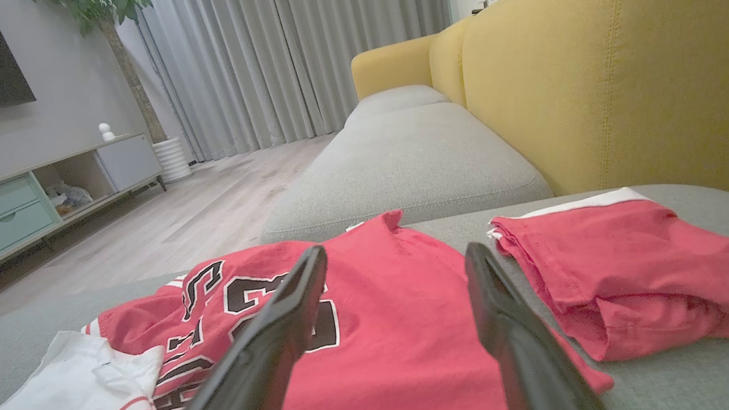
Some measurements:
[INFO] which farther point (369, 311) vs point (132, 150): Point (132, 150)
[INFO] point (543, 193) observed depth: 57.2 cm
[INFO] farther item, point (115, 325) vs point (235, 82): Point (235, 82)
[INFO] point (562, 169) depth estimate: 61.0 cm
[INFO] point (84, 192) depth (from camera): 242.8 cm
